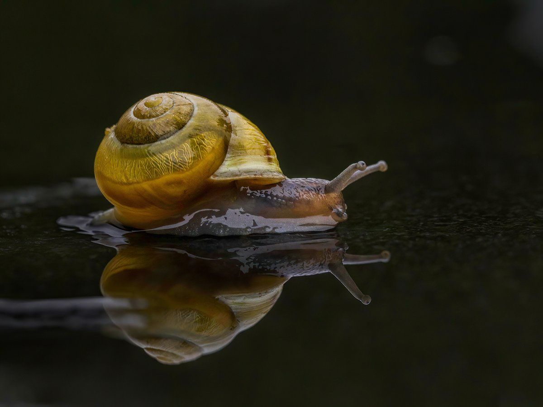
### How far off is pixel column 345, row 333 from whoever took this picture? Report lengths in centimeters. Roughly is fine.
around 7 cm

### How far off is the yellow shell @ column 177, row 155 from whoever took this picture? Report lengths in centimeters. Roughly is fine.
around 9 cm

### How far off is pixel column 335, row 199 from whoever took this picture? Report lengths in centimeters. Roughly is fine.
around 10 cm

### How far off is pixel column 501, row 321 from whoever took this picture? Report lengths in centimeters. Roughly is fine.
around 7 cm

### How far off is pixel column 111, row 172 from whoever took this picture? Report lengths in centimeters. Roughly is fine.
around 10 cm

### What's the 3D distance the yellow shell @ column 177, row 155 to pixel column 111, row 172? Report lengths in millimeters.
around 8 mm

